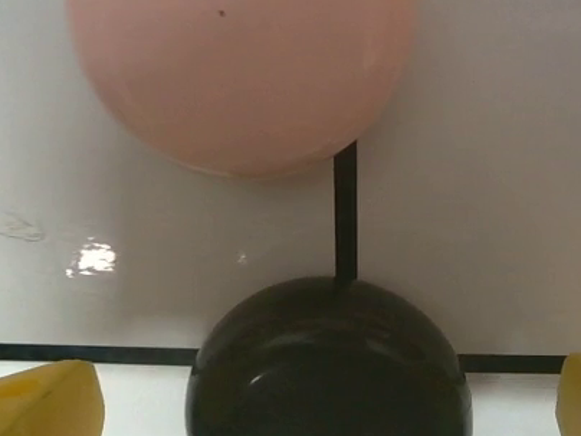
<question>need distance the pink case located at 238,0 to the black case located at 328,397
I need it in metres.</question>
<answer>0.061 metres</answer>
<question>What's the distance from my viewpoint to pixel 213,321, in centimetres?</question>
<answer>11.2 centimetres</answer>
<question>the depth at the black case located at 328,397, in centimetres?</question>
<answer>9.2 centimetres</answer>
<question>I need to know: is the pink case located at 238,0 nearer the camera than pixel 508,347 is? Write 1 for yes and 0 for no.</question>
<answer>1</answer>
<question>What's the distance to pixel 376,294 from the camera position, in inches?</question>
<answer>3.9 inches</answer>
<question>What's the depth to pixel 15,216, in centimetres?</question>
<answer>10.9 centimetres</answer>
